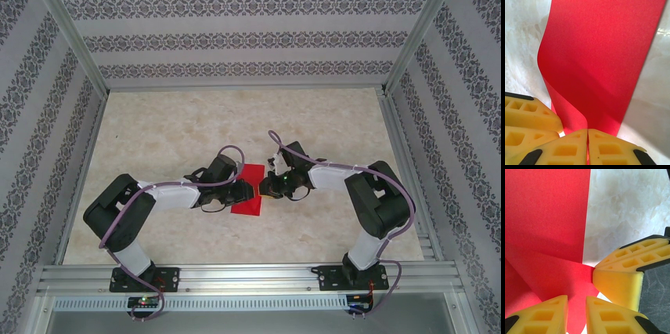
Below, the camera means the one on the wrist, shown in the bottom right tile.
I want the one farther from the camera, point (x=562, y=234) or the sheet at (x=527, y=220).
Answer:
Point (x=562, y=234) is further away.
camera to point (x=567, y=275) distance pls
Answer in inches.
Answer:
Maybe 4.4 inches.
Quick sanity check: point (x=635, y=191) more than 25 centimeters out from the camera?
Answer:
No.
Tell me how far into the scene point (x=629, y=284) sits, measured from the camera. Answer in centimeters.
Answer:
About 7.9 centimeters.
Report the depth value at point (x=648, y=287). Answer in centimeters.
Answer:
About 7.7 centimeters.
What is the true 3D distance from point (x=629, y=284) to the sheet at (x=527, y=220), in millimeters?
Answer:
~78 millimeters
